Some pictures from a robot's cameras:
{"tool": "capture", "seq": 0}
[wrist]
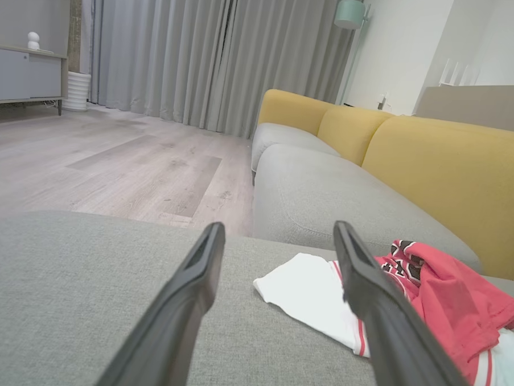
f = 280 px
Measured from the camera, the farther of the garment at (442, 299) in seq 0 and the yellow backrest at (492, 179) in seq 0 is the yellow backrest.
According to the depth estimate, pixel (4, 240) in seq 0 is 324 mm from the camera.
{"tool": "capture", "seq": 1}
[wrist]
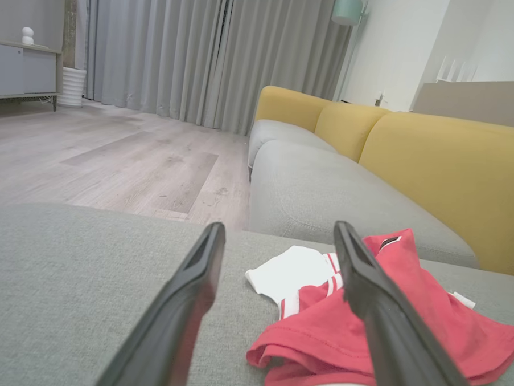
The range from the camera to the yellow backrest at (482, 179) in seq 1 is 770 mm.
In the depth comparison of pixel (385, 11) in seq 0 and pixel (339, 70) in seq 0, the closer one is pixel (385, 11) in seq 0.
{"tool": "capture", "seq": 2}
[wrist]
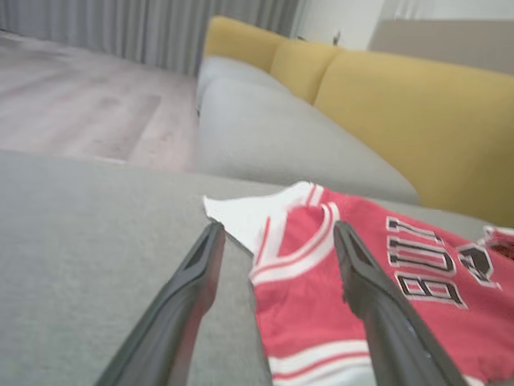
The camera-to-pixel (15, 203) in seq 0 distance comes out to 1080 mm.
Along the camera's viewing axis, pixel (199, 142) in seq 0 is 2804 mm out.
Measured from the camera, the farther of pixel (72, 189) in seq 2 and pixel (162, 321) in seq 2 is pixel (72, 189) in seq 2.
